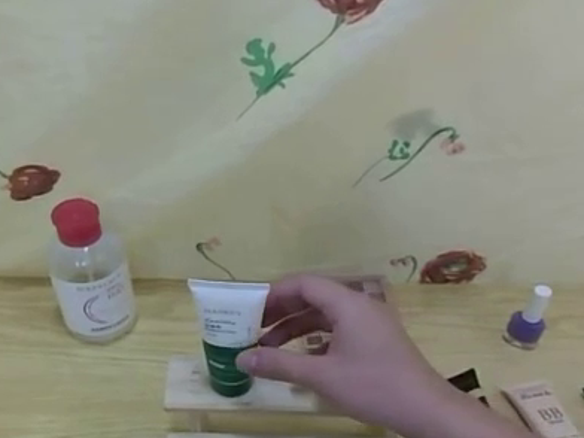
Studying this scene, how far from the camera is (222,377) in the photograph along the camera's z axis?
52.7cm

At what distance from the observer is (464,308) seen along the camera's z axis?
0.78 meters

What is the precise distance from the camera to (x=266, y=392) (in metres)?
0.55

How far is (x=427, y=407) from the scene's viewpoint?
0.42 meters

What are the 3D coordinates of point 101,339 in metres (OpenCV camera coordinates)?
(-0.197, 0.139, 0.710)

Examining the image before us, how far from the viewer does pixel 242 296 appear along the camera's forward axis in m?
0.47

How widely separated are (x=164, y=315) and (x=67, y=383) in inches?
5.30

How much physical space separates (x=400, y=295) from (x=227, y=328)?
330mm

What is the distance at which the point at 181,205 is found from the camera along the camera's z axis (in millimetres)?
701

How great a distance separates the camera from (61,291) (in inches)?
26.26

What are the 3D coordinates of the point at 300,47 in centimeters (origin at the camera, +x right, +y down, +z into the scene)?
(0.5, -15.2, 57.6)

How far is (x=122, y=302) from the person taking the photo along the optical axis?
27.35 inches

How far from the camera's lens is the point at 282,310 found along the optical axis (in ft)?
1.66

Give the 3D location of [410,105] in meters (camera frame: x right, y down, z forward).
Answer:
(0.098, -0.107, 0.623)
